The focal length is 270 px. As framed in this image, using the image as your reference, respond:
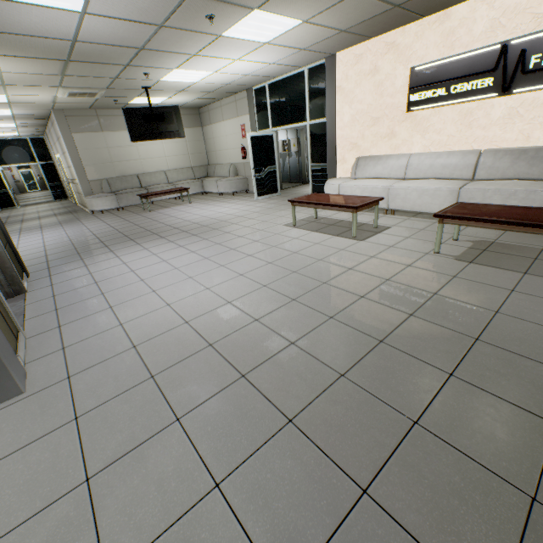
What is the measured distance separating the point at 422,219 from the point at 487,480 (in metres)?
4.68

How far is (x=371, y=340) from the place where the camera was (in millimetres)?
2195

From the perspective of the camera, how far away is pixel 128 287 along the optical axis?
3631 mm

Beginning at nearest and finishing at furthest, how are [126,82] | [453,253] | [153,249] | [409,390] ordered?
[409,390] → [453,253] → [153,249] → [126,82]

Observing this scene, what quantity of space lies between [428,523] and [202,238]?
16.5 feet

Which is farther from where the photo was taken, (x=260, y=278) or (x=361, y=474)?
(x=260, y=278)

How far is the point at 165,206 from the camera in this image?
962 cm

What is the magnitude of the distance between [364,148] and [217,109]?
21.9ft

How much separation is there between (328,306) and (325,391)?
1.04 metres

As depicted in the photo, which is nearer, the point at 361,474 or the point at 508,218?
the point at 361,474

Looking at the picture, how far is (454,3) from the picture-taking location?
434 cm

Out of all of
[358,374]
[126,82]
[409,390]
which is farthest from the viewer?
[126,82]

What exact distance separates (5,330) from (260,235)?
12.3 ft

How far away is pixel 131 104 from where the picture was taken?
9109 millimetres

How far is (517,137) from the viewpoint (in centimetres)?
439

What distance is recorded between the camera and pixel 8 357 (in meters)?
2.01

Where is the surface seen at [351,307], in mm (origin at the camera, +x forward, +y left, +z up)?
(2656, -784, -353)

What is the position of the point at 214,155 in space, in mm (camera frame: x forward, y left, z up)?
(11633, 2454, 4962)

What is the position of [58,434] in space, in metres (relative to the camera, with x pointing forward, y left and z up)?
(1.70, 1.33, -1.02)

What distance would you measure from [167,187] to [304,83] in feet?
20.1

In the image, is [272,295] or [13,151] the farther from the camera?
[13,151]

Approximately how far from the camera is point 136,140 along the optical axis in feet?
25.1

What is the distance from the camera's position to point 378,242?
4223 mm
